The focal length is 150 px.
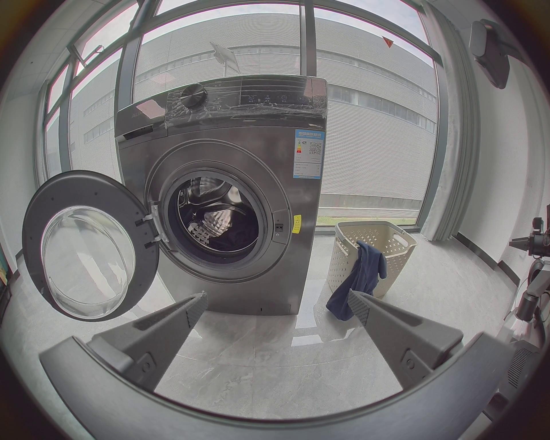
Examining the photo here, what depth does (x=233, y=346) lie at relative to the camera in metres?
0.47

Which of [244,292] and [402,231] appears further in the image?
[402,231]

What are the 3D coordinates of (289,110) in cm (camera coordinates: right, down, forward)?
(3.0, -22.7, 26.6)

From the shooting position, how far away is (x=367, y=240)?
76.3cm

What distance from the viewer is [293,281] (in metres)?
0.49

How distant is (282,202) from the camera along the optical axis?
37.1cm

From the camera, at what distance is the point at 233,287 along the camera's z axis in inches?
19.95

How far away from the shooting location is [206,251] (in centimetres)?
51.3

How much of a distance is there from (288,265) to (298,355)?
383 millimetres

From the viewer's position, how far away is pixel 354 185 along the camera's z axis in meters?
1.16

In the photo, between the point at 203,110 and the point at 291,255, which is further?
the point at 291,255

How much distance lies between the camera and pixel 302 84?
0.24 metres

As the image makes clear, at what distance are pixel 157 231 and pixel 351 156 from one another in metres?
1.31

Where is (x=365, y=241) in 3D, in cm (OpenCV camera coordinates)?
(51.6, 12.7, 76.5)

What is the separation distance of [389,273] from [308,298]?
41.5 cm

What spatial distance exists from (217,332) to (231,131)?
2.391 feet

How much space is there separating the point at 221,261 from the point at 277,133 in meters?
0.42

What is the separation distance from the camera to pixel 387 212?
128.5 cm

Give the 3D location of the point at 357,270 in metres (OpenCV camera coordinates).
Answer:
(0.297, 0.183, 0.477)

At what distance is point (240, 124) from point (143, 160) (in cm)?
29.2

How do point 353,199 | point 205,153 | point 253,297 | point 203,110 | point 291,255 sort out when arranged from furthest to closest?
point 353,199, point 253,297, point 291,255, point 205,153, point 203,110

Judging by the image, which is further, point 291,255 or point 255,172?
point 291,255

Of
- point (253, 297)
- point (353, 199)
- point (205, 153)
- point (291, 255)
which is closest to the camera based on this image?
point (205, 153)
